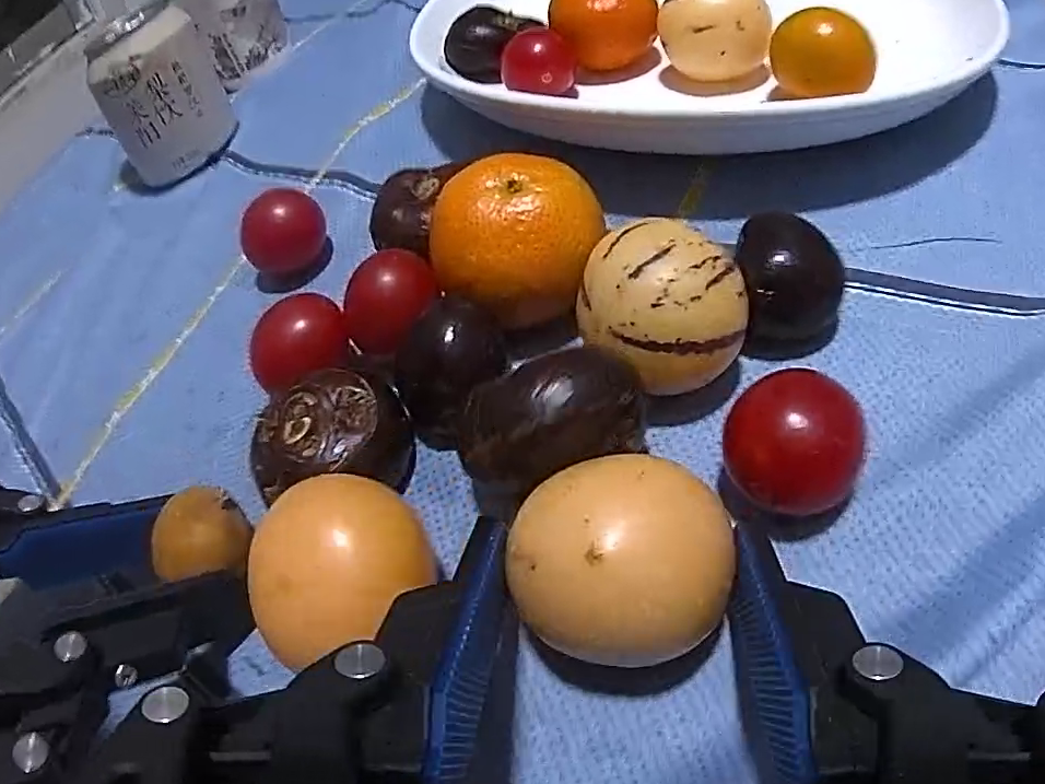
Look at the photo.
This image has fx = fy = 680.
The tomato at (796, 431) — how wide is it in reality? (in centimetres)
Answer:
Looks like 2.8cm.
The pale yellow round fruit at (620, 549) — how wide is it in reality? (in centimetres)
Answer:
Looks like 3.9cm.
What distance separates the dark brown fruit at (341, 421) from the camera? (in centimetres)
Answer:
14.6cm, roughly.
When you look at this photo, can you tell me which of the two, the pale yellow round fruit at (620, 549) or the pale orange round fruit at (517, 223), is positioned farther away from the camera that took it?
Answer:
The pale orange round fruit sits farther back.
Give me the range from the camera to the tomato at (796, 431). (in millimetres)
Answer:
Around 124mm.
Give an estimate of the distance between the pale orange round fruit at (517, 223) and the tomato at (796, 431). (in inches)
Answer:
That's roughly 3.2in.
